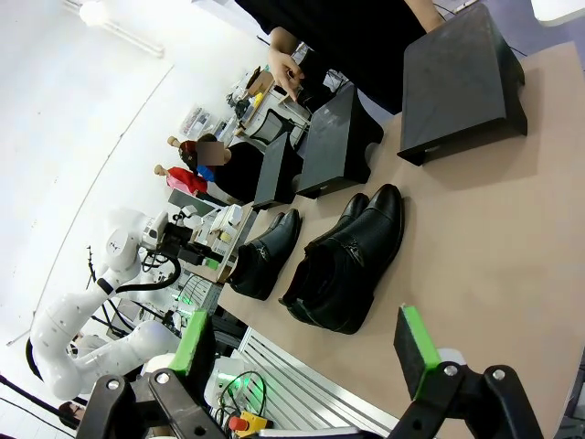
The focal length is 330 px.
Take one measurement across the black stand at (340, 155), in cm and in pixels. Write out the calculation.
Real size ~ 25.9 cm
Edge pixels: (332, 191), (356, 89)
Size in pixels = sqrt((356 - 332)**2 + (191 - 89)**2) = 105 px
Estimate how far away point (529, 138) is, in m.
0.364
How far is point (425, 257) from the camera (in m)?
0.454
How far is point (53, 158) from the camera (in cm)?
393.1
